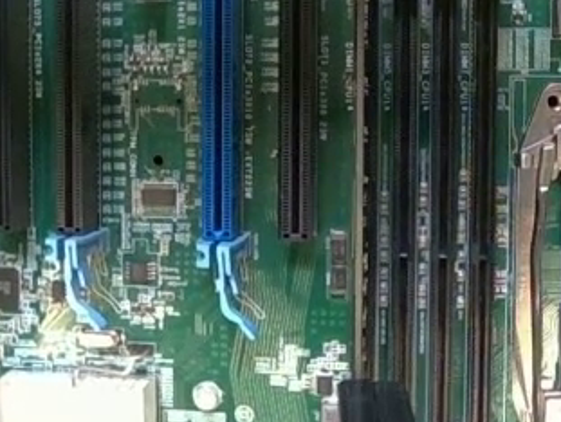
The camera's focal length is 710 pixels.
Guess how far the spot at pixel x=460, y=341 is from the lens. [m] 0.191 meters or so.
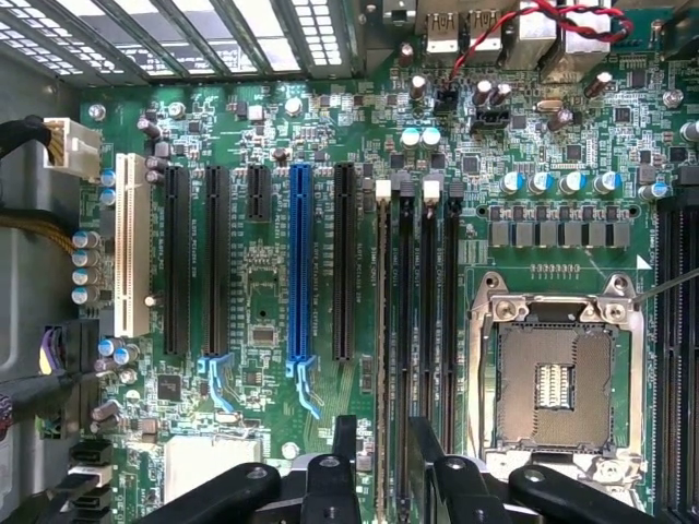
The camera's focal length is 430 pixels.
Guess how far the spot at pixel x=92, y=331 is from the lens. [m] 0.209 meters or so.
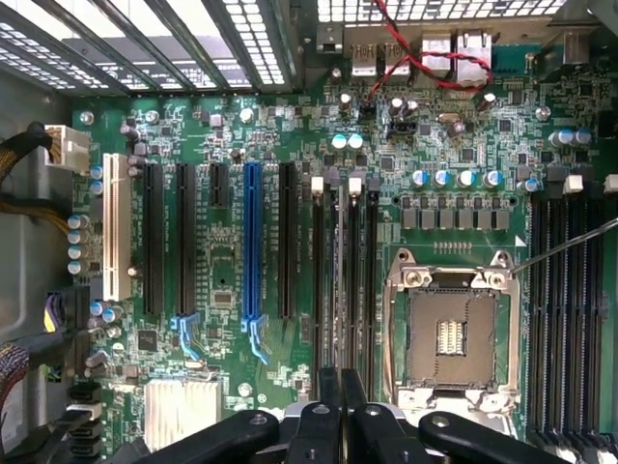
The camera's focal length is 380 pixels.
Guess how far the spot at pixel x=560, y=44 is from the lens. [m] 0.192 meters or so.
